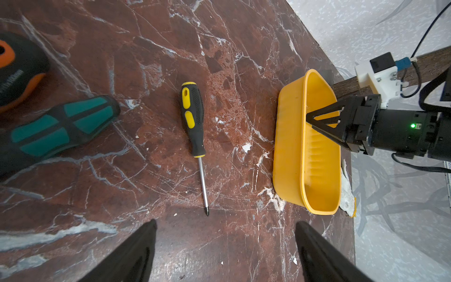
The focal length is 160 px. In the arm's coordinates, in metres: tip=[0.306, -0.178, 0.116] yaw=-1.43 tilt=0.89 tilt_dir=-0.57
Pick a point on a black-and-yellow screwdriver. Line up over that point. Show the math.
Black-and-yellow screwdriver: at (194, 122)
Spot straight below the gripper: (165, 201)
Error right in the picture ≈ 0.021 m
Error up in the picture ≈ 0.083 m
Picture right, in the arm's axes = (cos(yaw), sin(yaw)) = (cos(-1.43), sin(-1.43)) = (0.140, -0.990)
Picture up, in the arm's axes = (-sin(yaw), cos(yaw)) = (0.990, 0.140)
Move = error right × picture right + error up × picture up = 0.021 × (0.140, -0.990) + 0.083 × (0.990, 0.140) = (0.085, -0.009) m
Goal = tip + move = (0.306, -0.178) + (0.085, -0.009) = (0.391, -0.187) m
Distance to move = √(0.085² + (-0.009)²) = 0.085 m
Lined up before the move (within 0.02 m)? 0.085 ≥ 0.02, so no
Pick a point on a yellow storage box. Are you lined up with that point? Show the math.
Yellow storage box: at (288, 146)
Spot straight below the gripper: (165, 201)
Error right in the picture ≈ 0.191 m
Error up in the picture ≈ 0.067 m
Picture right, in the arm's axes = (cos(yaw), sin(yaw)) = (cos(-1.43), sin(-1.43)) = (0.140, -0.990)
Picture up, in the arm's axes = (-sin(yaw), cos(yaw)) = (0.990, 0.140)
Move = error right × picture right + error up × picture up = 0.191 × (0.140, -0.990) + 0.067 × (0.990, 0.140) = (0.093, -0.180) m
Goal = tip + move = (0.306, -0.178) + (0.093, -0.180) = (0.399, -0.358) m
Distance to move = √(0.093² + (-0.180)²) = 0.203 m
Lined up (within 0.02 m)? 0.203 ≥ 0.02, so no
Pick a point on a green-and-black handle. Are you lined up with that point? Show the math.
Green-and-black handle: at (61, 127)
Spot straight below the gripper: (165, 201)
Error right in the picture ≈ -0.085 m
Error up in the picture ≈ 0.062 m
Picture right, in the arm's axes = (cos(yaw), sin(yaw)) = (cos(-1.43), sin(-1.43)) = (0.140, -0.990)
Picture up, in the arm's axes = (-sin(yaw), cos(yaw)) = (0.990, 0.140)
Move = error right × picture right + error up × picture up = -0.085 × (0.140, -0.990) + 0.062 × (0.990, 0.140) = (0.049, 0.093) m
Goal = tip + move = (0.306, -0.178) + (0.049, 0.093) = (0.355, -0.085) m
Distance to move = √(0.049² + 0.093²) = 0.105 m
Lined up (within 0.02 m)? 0.105 ≥ 0.02, so no
